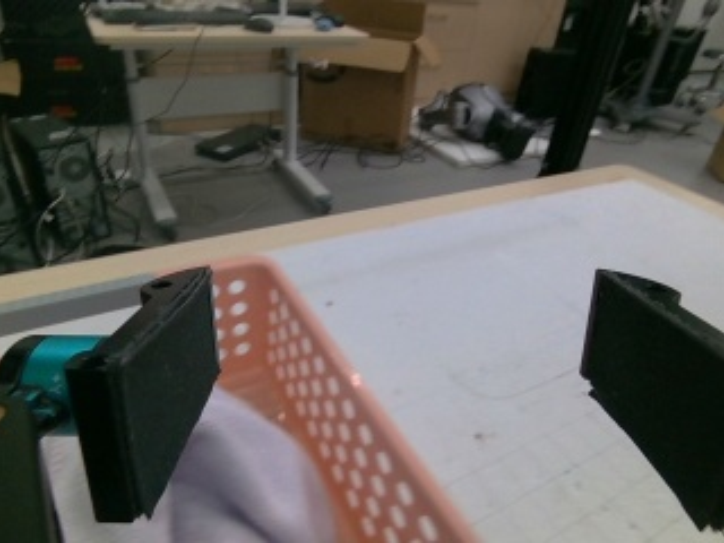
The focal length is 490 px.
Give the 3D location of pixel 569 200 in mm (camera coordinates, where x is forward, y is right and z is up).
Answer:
(606, 254, 87)

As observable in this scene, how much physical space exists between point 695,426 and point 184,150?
2448 mm

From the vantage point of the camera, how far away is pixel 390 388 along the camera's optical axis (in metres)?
0.327

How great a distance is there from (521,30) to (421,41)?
1.169m

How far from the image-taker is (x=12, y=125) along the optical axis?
1499 millimetres

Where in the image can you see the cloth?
(252, 480)

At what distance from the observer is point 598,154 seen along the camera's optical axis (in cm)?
269.2

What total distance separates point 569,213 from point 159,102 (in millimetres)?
1698

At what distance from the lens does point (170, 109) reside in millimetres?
1852

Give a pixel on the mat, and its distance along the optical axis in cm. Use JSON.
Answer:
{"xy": [507, 281], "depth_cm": 44.6}

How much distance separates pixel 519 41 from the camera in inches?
122.38

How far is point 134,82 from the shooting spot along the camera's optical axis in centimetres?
167.1

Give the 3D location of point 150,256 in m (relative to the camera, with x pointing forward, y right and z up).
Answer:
(0.449, -0.195, 0.014)

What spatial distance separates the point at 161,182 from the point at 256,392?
6.241ft

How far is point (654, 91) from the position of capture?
11.682 ft

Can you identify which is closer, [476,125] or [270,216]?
[270,216]

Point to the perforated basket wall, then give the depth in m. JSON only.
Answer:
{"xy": [326, 374], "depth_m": 0.237}

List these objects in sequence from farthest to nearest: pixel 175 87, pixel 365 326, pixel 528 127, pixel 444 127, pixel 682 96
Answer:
pixel 682 96, pixel 444 127, pixel 528 127, pixel 175 87, pixel 365 326

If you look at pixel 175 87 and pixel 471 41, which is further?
pixel 471 41

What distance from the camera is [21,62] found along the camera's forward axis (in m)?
2.250
